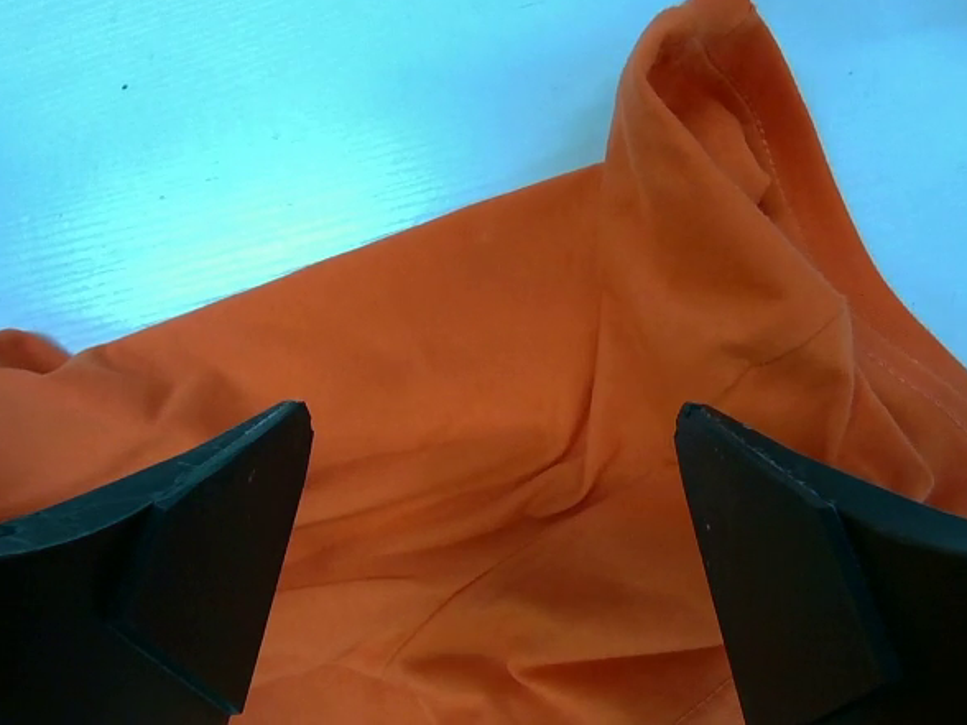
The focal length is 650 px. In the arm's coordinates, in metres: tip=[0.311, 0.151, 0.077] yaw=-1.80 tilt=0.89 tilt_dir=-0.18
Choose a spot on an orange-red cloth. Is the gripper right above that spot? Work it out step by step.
Orange-red cloth: at (497, 362)
Where the gripper would land: (505, 397)
Offset right in the picture ~ -0.003 m
Offset up in the picture ~ 0.012 m
Picture right, in the arm's axes = (cos(yaw), sin(yaw)) = (cos(-1.80), sin(-1.80)) = (-0.227, -0.974)
Picture up, in the arm's axes = (-sin(yaw), cos(yaw)) = (0.974, -0.227)
Move = offset right * picture right + offset up * picture up = -0.003 * (-0.227, -0.974) + 0.012 * (0.974, -0.227) = (0.012, 0.000) m
New position = tip + move = (0.311, 0.151) + (0.012, 0.000) = (0.323, 0.151) m
Distance to move = sqrt(0.012**2 + 0.000**2) = 0.012 m
Lined up (within 0.02 m)? 0.012 < 0.02, so yes
